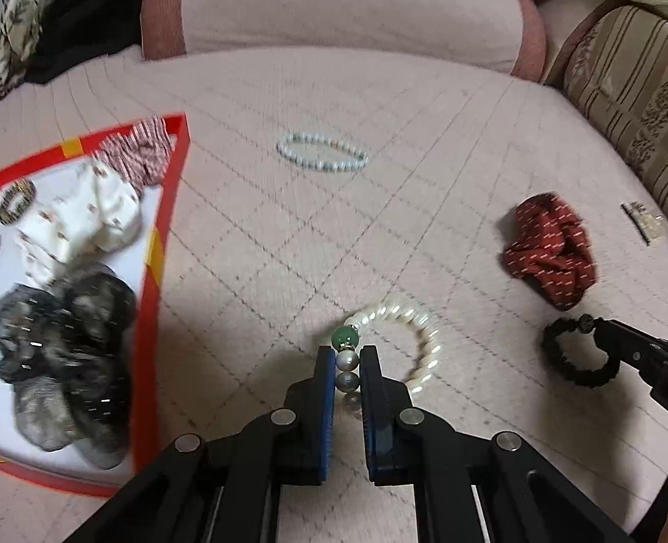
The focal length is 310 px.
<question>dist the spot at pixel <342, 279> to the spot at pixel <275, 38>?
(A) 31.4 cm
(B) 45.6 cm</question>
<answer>B</answer>
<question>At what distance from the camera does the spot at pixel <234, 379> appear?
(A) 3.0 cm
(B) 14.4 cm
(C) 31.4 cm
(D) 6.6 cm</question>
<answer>B</answer>
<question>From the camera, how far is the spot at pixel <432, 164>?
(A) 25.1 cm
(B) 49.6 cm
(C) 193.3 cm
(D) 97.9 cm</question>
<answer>A</answer>
